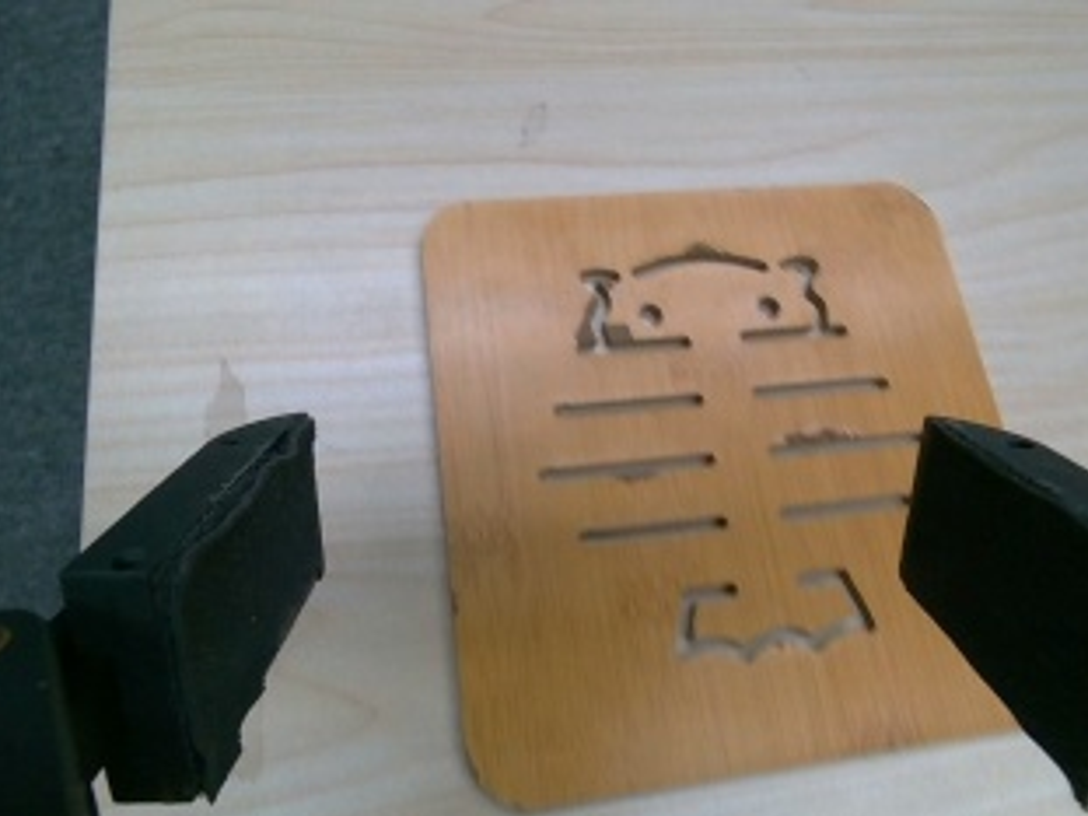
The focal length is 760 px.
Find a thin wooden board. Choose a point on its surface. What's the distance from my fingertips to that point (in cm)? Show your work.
Where the fingertips would meet: at (610, 471), depth ≈ 11.4 cm
Thin wooden board: at (701, 344), depth ≈ 19.2 cm
Ahead = object depth - fingertip depth = 19.2 - 11.4 = 7.8 cm
Right of the fingertips ≈ 3.0 cm
Down from the fingertips ≈ -2.7 cm
Distance = √(ahead² + right² + down²) = √(7.8² + 3.0² + (-2.7)²) = 8.8 cm
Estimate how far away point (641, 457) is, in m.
0.18
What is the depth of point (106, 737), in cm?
6.8
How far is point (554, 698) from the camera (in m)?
0.16
